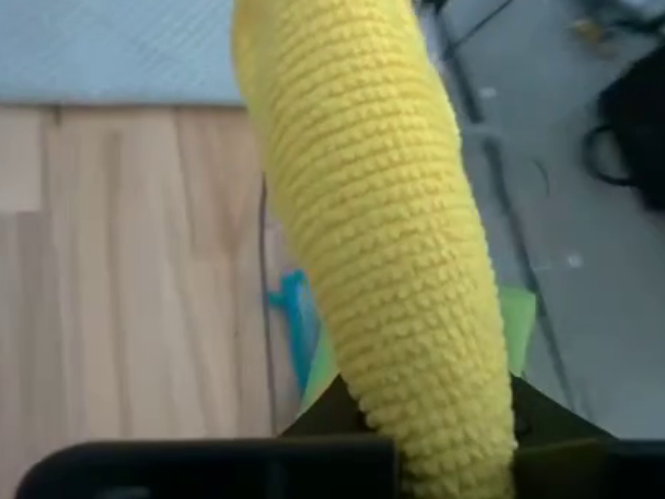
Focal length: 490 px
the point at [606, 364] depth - 1.60 meters
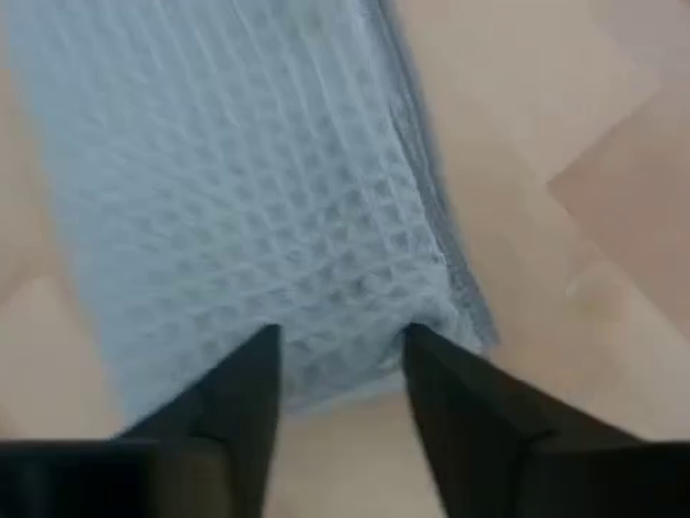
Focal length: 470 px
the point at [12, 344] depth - 0.14 meters
